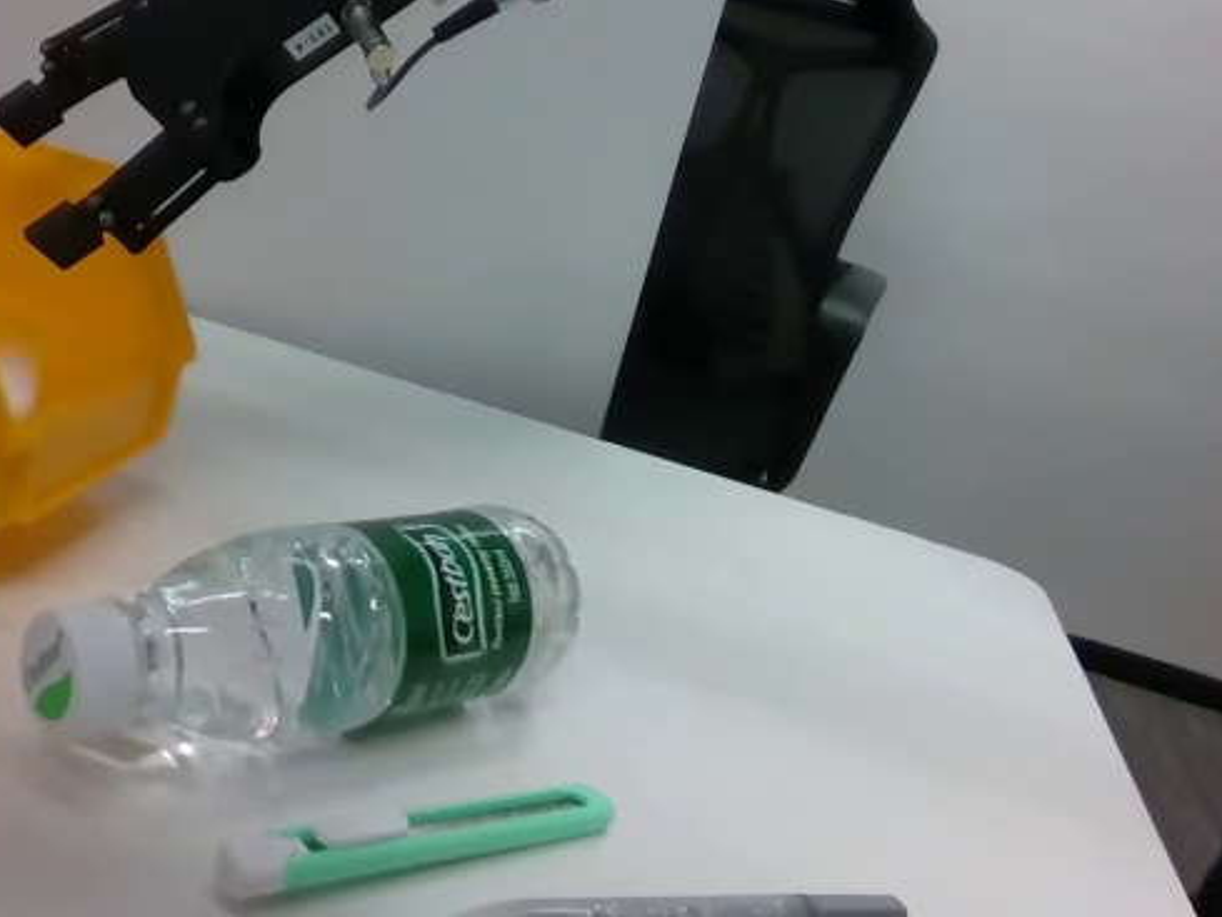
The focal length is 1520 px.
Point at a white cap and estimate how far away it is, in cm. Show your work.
Location: (78, 655)
Endpoints: (72, 609), (92, 732)
Size in pixels = √((92 − 72)² + (732 − 609)²) = 125 px
Physical size ≈ 3.1 cm
Distance from the camera = focal length × physical size ÷ size in pixels = 1520 × 3.1 ÷ 125 = 37.7 cm
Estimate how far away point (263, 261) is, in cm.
85.2
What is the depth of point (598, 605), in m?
0.591
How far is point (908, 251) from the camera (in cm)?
241.0
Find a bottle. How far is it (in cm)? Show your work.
Location: (301, 635)
Endpoints: (286, 531), (316, 739)
Size in pixels = √((316 − 286)² + (739 − 531)²) = 210 px
Physical size ≈ 5.8 cm
Distance from the camera = focal length × physical size ÷ size in pixels = 1520 × 5.8 ÷ 210 = 42.0 cm
